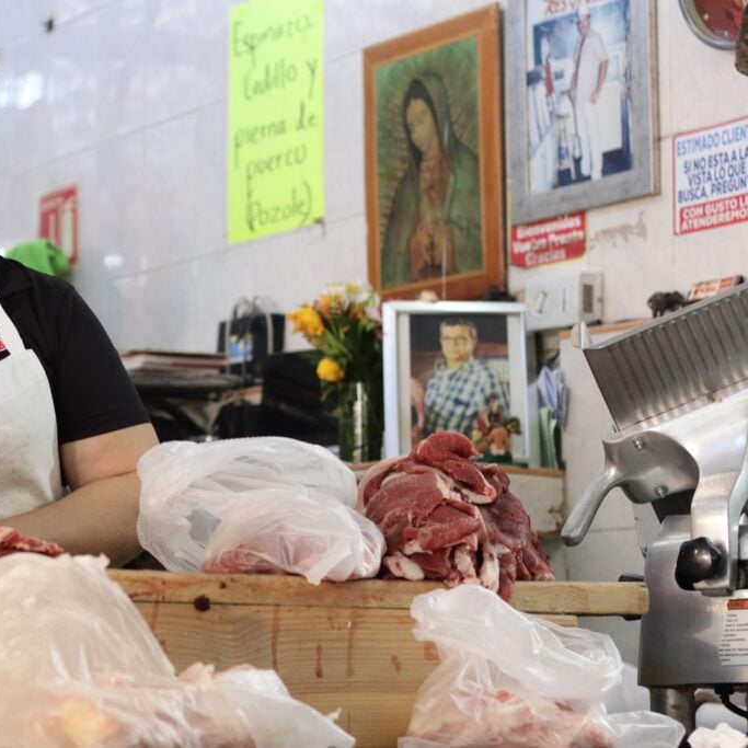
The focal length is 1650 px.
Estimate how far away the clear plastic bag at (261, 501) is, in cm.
260.5
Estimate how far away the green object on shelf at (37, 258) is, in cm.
706.6
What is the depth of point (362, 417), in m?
5.102
